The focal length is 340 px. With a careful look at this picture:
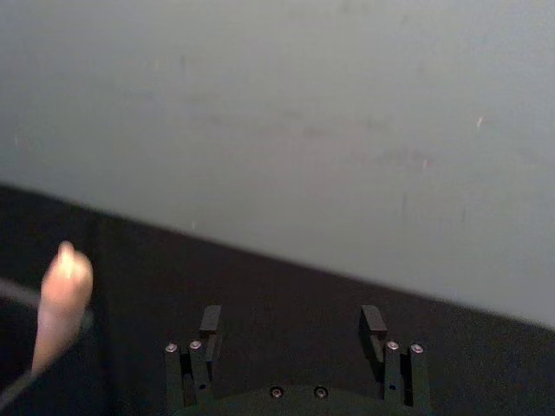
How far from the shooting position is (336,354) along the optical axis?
307 mm

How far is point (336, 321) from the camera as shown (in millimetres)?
342

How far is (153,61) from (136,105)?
59mm

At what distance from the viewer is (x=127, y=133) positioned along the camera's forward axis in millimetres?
433

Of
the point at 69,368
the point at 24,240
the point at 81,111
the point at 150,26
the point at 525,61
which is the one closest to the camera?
the point at 69,368

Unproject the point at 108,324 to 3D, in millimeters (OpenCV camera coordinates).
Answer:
(-151, 105, 306)

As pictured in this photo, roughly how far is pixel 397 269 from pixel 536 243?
143 millimetres

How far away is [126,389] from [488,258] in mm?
378

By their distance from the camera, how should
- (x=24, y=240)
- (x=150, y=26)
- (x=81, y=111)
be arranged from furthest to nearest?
(x=81, y=111)
(x=24, y=240)
(x=150, y=26)

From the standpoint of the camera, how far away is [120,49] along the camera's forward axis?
0.392m

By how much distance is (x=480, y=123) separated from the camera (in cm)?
32.5

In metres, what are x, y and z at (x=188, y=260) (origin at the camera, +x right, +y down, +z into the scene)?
(-0.103, 0.062, 0.404)

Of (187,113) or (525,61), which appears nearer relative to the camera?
(525,61)

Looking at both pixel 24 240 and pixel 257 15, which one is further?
pixel 24 240

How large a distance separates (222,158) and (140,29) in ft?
0.550

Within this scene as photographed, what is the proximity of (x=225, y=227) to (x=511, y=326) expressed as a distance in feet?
1.127

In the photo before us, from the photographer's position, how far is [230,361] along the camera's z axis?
0.945ft

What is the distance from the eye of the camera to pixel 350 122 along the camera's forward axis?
1.169 ft

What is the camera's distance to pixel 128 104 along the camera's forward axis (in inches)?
16.40

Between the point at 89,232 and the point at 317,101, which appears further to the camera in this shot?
the point at 89,232

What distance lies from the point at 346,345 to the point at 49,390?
0.816 feet

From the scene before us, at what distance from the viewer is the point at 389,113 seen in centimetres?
34.3

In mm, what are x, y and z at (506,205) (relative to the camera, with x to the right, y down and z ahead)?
(237, -3, 349)
